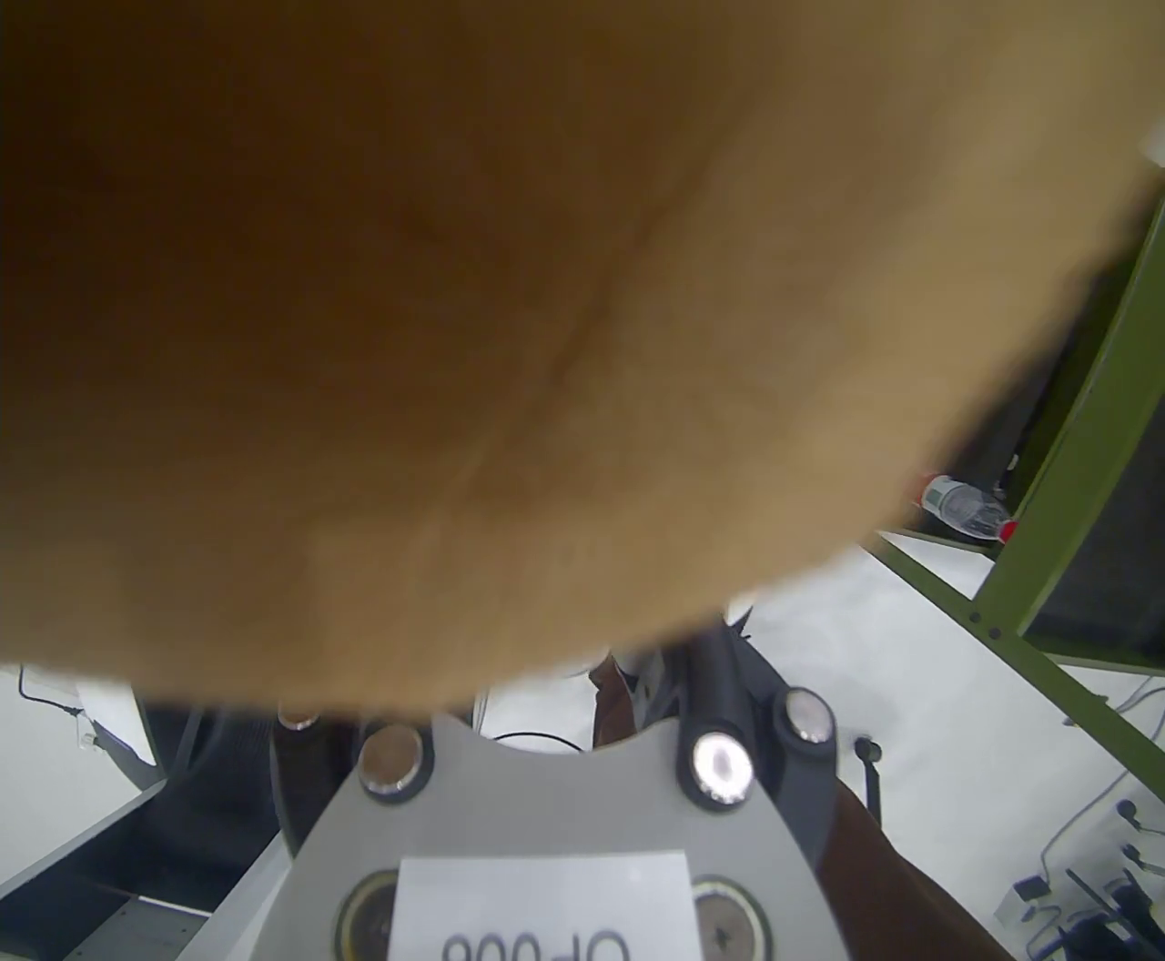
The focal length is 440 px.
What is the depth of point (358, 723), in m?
0.066
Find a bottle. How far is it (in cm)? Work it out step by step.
Location: (960, 505)
Endpoints: (954, 529), (977, 488)
Apparent size = √((977 - 954)² + (529 - 488)²) = 47 px
True size ≈ 6.7 cm
Distance from the camera = focal length × true size / apparent size = 440 × 6.7 / 47 = 62.7 cm
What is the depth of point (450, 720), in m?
0.063
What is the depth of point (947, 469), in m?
0.712
